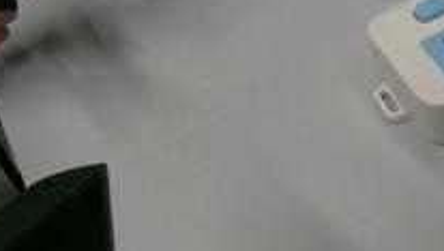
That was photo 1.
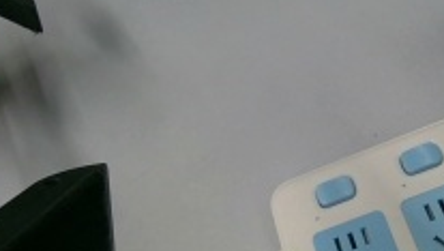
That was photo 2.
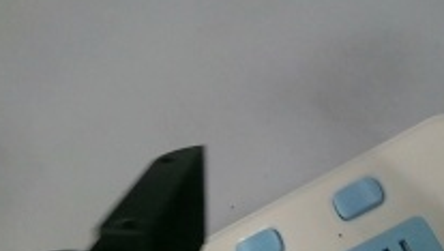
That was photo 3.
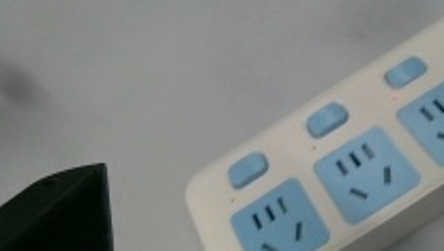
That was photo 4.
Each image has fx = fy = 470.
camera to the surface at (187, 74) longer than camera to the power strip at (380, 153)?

Yes.

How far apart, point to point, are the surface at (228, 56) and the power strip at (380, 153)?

~14.2 cm.

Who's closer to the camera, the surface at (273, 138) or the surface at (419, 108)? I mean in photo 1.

The surface at (419, 108).

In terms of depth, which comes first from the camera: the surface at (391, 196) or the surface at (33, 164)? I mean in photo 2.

The surface at (391, 196).

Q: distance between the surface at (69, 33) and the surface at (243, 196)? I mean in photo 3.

~18.9 cm.

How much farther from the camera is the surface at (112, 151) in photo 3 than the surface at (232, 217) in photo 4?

7.1 cm.

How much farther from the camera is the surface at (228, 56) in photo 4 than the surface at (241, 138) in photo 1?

4.6 cm.

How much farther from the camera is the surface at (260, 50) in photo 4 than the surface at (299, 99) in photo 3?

5.9 cm.

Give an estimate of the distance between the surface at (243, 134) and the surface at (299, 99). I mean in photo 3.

~3.3 cm.

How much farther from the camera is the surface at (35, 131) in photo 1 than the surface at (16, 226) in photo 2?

26.9 cm.

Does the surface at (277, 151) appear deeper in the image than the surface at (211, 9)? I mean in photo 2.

No.

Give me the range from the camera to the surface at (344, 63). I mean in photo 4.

~25.5 cm.

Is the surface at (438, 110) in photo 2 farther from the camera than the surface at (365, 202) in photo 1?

Yes.

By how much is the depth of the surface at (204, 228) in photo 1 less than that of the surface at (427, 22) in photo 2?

4.2 cm.

